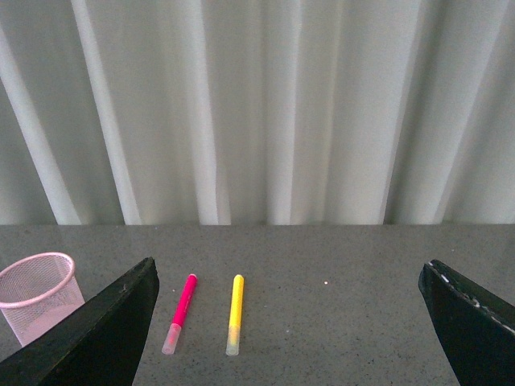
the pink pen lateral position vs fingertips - 0.118 m left.
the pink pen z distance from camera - 0.410 m.
